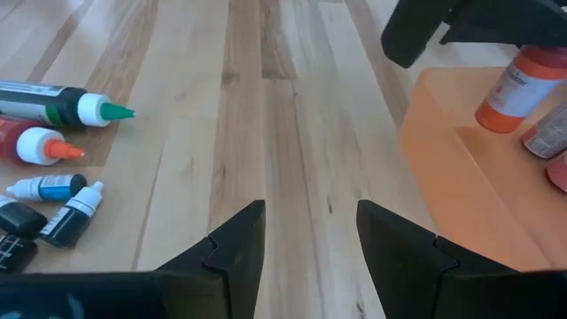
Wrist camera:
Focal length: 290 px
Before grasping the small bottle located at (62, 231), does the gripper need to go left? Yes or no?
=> Yes
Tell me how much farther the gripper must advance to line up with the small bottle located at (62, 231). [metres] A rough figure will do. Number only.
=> 0.06
